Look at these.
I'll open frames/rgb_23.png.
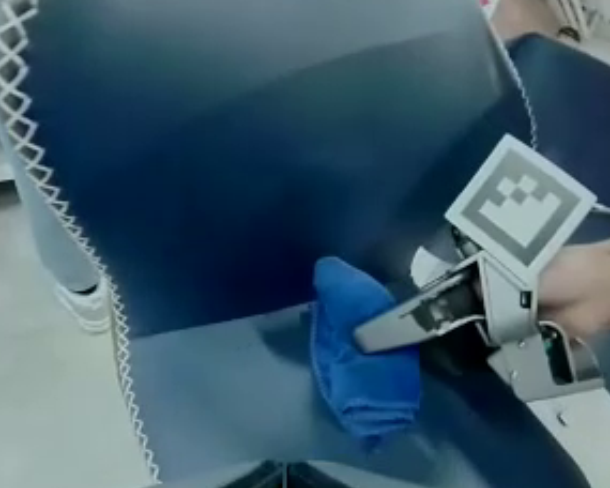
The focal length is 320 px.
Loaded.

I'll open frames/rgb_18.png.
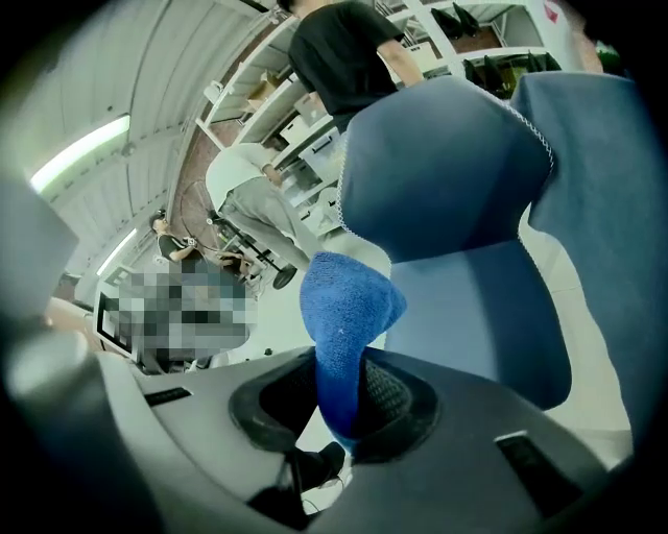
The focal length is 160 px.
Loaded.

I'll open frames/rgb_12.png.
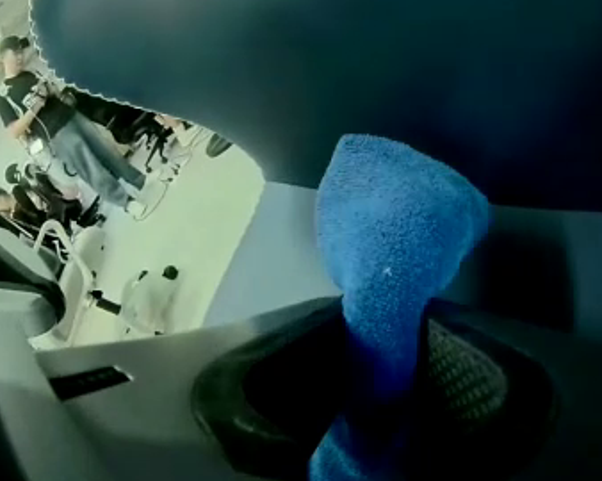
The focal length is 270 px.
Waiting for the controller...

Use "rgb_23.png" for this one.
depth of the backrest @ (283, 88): 20.3 cm
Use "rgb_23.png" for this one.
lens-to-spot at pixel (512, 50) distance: 35.7 cm
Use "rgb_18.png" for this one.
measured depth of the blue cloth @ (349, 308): 9.5 cm
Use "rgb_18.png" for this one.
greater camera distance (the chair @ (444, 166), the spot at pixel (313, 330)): the chair @ (444, 166)
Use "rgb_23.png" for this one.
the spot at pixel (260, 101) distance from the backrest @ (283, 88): 1.8 cm
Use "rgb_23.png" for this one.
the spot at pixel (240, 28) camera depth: 17.0 cm
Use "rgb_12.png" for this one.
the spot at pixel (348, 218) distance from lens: 10.1 cm
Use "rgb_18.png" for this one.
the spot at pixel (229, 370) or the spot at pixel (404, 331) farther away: the spot at pixel (404, 331)
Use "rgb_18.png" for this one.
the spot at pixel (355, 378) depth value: 8.5 cm
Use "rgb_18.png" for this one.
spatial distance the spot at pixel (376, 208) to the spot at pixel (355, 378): 31.5 cm
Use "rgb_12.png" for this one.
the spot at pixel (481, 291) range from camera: 10.5 cm
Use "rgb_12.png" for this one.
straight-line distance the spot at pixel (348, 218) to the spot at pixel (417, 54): 6.6 cm
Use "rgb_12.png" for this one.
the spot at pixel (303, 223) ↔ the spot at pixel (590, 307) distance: 17.1 cm
